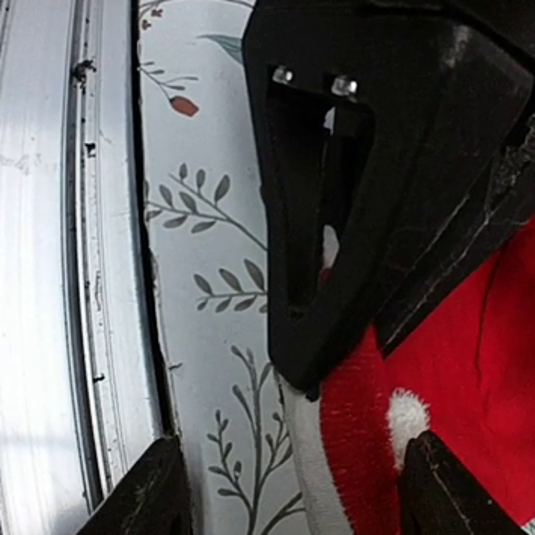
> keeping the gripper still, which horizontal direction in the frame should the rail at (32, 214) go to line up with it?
right
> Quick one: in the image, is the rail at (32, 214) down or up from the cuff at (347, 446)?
up
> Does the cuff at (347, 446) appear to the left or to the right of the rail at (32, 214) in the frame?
right
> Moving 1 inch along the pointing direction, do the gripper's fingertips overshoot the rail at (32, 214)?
no
